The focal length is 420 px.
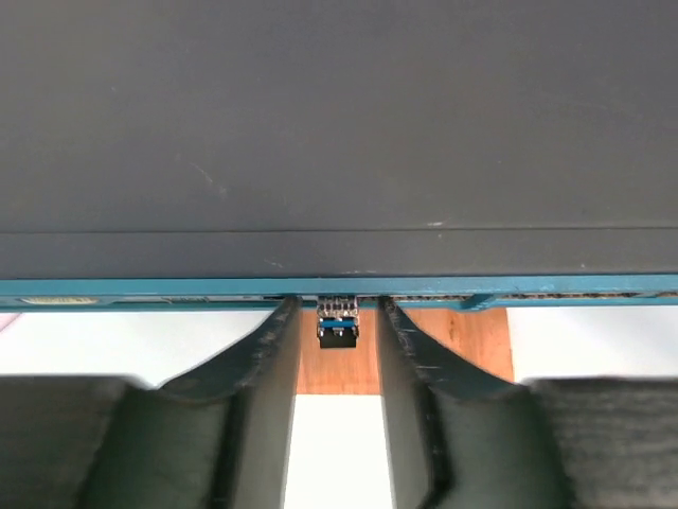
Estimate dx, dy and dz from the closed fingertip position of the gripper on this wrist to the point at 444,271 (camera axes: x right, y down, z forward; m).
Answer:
(0.034, -0.013, -0.016)

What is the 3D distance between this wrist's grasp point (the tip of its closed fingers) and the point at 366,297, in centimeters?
1.2

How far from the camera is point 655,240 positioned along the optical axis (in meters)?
0.136

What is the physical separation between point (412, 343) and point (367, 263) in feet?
0.132

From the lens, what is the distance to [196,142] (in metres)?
0.146

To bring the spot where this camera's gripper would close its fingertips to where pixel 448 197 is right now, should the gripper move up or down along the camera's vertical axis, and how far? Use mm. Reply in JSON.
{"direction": "up", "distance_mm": 38}

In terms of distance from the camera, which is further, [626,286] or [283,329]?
[626,286]

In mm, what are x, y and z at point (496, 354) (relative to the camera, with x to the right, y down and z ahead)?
(156, 99, 419)

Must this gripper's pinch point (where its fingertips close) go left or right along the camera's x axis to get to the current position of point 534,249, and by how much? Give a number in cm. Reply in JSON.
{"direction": "right", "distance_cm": 6.5}

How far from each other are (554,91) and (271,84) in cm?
10.5

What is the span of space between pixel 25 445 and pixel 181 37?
167 millimetres

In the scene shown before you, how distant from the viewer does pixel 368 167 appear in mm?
143

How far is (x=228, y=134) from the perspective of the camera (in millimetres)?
147

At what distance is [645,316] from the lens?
436 millimetres

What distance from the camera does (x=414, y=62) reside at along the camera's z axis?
0.513 ft

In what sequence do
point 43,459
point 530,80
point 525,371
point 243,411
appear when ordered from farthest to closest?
point 525,371
point 530,80
point 243,411
point 43,459

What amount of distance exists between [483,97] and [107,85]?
140 millimetres

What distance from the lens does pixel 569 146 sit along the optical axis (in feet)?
0.479

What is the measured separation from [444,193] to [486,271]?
0.098 feet

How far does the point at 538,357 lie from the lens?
42.6 cm

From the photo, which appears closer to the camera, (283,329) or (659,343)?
(283,329)

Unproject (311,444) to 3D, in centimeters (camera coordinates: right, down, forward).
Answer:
(-3.0, 18.3, 40.4)

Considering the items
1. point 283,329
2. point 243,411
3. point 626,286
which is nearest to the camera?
point 243,411

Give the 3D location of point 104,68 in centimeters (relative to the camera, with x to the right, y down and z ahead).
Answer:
(-9.0, -7.2, 15.5)

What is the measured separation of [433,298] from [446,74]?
8.5 centimetres

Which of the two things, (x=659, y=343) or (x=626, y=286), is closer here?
(x=626, y=286)

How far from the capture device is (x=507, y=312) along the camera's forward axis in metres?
0.441
